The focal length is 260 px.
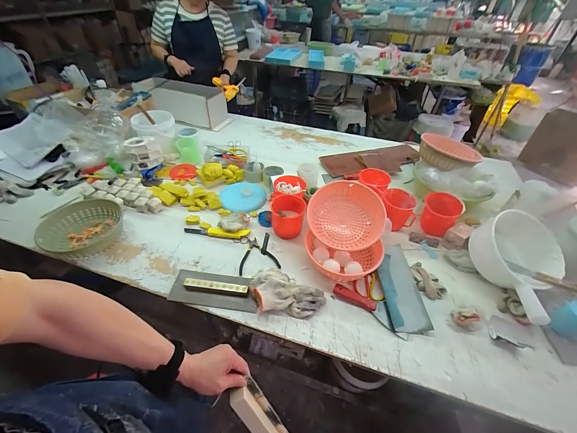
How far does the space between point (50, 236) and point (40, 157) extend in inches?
21.46

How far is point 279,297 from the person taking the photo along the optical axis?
68.8 cm

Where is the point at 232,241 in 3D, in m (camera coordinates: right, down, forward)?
(-0.191, 0.085, 0.881)

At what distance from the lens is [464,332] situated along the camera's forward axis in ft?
2.223

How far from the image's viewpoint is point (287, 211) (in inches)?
34.95

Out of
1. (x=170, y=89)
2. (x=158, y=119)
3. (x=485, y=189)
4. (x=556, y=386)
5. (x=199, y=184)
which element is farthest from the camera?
(x=170, y=89)

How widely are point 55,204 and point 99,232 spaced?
12.58 inches

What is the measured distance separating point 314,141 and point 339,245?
81.6 cm

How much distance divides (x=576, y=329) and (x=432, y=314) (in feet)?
1.058

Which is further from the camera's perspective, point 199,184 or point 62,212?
point 199,184

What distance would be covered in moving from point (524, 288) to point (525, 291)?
0.036 feet

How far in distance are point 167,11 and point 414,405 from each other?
2554 millimetres

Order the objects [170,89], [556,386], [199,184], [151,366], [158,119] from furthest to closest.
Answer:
[170,89], [158,119], [199,184], [556,386], [151,366]

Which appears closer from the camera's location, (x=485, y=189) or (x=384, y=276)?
(x=384, y=276)

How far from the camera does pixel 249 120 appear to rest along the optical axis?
165.5 cm

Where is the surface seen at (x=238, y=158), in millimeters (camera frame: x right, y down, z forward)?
(-237, -273, 1221)

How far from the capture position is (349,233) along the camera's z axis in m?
0.833

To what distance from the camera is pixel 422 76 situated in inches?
92.97

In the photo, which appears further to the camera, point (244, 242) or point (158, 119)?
point (158, 119)

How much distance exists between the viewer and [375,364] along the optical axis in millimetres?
612

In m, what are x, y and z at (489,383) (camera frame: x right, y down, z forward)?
(0.465, 0.384, 0.598)

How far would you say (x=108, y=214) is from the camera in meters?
0.935

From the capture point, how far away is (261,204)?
3.378 ft
